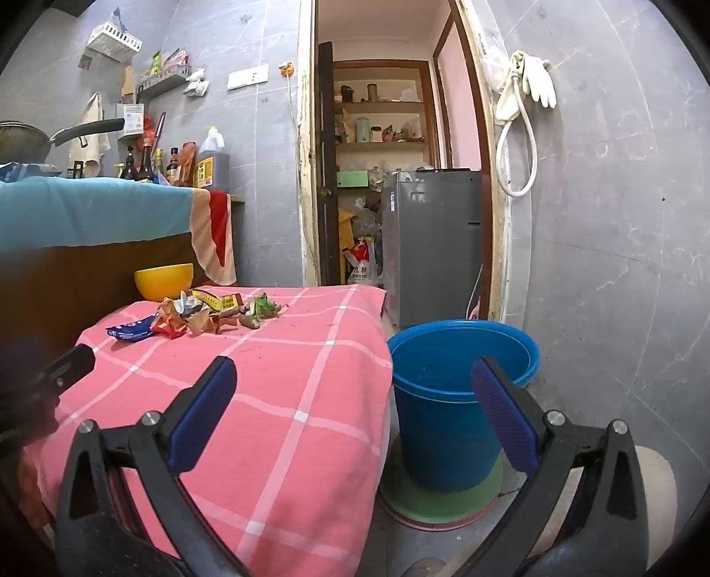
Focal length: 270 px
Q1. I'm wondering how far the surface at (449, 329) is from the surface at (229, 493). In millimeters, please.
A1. It's about 497 mm.

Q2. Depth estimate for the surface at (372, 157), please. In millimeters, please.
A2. Roughly 2065 mm.

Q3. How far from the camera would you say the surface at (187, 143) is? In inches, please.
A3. About 31.1 in.

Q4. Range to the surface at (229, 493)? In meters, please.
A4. The surface at (229, 493) sits about 0.115 m away.

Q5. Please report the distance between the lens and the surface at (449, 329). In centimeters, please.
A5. It's roughly 52.8 cm from the lens.

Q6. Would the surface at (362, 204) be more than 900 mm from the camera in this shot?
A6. yes

